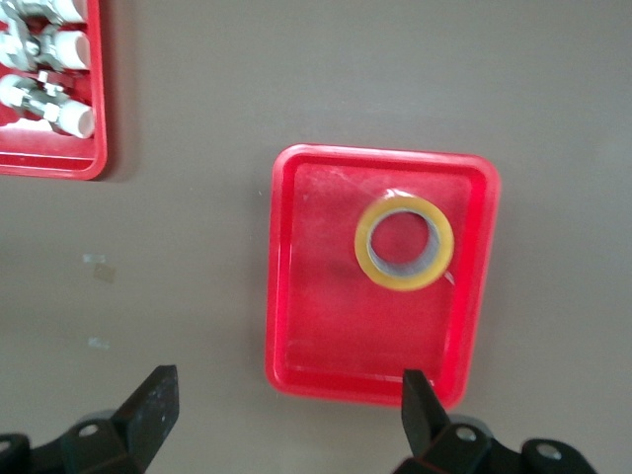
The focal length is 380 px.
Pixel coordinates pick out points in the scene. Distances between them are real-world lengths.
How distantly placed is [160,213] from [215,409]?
301 mm

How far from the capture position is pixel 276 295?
0.490 metres

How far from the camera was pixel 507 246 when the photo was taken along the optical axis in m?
0.478

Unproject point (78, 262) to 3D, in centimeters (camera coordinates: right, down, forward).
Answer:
(-34.3, 3.4, 54.1)

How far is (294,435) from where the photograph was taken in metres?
0.567

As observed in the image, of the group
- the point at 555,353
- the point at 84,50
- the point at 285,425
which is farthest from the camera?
the point at 285,425

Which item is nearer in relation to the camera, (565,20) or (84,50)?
(565,20)

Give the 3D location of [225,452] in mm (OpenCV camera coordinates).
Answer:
(-143, 331, 585)

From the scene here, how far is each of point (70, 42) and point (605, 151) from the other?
0.637 metres

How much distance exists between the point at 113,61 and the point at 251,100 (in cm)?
18.3

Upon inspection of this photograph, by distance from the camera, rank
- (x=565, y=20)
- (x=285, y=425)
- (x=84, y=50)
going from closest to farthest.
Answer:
(x=565, y=20) < (x=84, y=50) < (x=285, y=425)

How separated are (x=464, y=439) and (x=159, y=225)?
0.493 m

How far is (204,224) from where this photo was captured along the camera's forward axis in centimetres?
51.1

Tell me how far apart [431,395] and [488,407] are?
0.481 meters

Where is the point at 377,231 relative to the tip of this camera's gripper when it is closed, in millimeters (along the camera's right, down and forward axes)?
(86, -69, 325)

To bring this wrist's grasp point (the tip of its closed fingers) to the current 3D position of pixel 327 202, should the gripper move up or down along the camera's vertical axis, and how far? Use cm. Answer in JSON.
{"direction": "up", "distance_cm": 10.5}

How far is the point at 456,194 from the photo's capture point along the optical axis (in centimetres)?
47.0

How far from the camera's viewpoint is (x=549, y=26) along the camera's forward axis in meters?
0.421

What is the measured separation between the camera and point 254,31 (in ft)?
1.487

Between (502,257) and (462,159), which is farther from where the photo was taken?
(502,257)

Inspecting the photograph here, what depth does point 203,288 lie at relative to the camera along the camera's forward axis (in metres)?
0.531

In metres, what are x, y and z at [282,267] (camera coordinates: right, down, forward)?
(-0.046, 0.037, 0.491)

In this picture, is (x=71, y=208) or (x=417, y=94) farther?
(x=71, y=208)

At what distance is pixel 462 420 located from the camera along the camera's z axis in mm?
533

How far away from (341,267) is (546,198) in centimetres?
26.5

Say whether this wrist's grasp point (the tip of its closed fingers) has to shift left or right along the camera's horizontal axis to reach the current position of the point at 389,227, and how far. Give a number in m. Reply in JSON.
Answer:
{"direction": "right", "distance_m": 0.101}

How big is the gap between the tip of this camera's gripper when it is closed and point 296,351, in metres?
0.385
